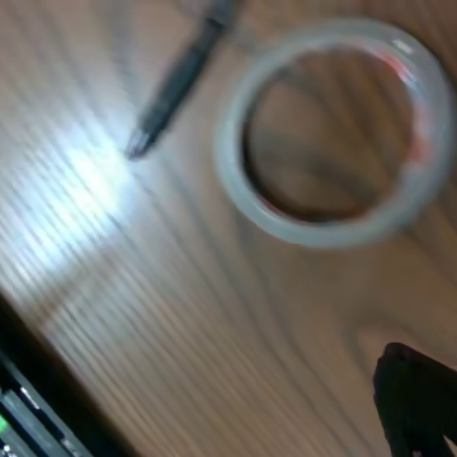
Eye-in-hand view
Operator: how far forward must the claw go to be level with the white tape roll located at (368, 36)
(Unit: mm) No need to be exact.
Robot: 114
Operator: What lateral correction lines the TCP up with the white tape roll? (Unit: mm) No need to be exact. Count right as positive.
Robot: 80
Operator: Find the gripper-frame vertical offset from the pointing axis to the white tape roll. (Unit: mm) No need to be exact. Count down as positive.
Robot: -73
